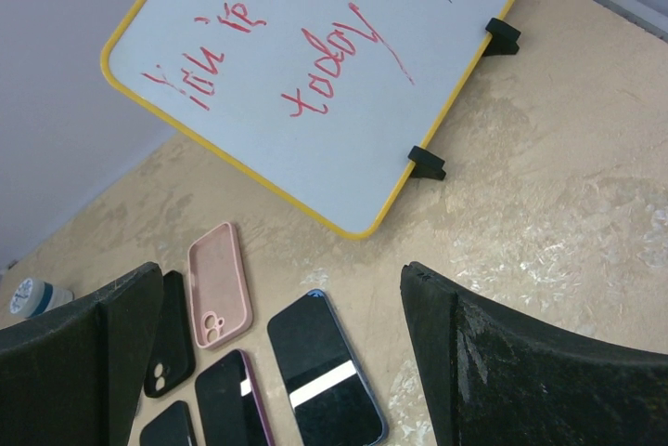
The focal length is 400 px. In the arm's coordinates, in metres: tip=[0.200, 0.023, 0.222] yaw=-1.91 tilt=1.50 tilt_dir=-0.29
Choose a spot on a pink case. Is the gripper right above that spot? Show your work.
Pink case: at (219, 304)
Spot straight below the gripper: (448, 383)
Error right in the picture ~ -0.231 m
Error up in the picture ~ 0.118 m
Picture right, in the arm's axes = (cos(yaw), sin(yaw)) = (cos(-1.91), sin(-1.91)) = (-0.333, -0.943)
Picture up, in the arm's axes = (-sin(yaw), cos(yaw)) = (0.943, -0.333)
Move = error right * picture right + error up * picture up = -0.231 * (-0.333, -0.943) + 0.118 * (0.943, -0.333) = (0.188, 0.179) m
Goal = tip + move = (0.200, 0.023) + (0.188, 0.179) = (0.388, 0.202) m
Distance to move = sqrt(0.188**2 + 0.179**2) = 0.260 m
Lined up (within 0.02 m)? 0.260 >= 0.02, so no
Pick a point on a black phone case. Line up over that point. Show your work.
Black phone case: at (173, 347)
Spot straight below the gripper: (448, 383)
Error right in the picture ~ -0.302 m
Error up in the picture ~ 0.079 m
Picture right, in the arm's axes = (cos(yaw), sin(yaw)) = (cos(-1.91), sin(-1.91)) = (-0.333, -0.943)
Picture up, in the arm's axes = (-sin(yaw), cos(yaw)) = (0.943, -0.333)
Move = error right * picture right + error up * picture up = -0.302 * (-0.333, -0.943) + 0.079 * (0.943, -0.333) = (0.175, 0.258) m
Goal = tip + move = (0.200, 0.023) + (0.175, 0.258) = (0.375, 0.281) m
Distance to move = sqrt(0.175**2 + 0.258**2) = 0.312 m
Lined up before moving (within 0.02 m)? 0.312 >= 0.02, so no
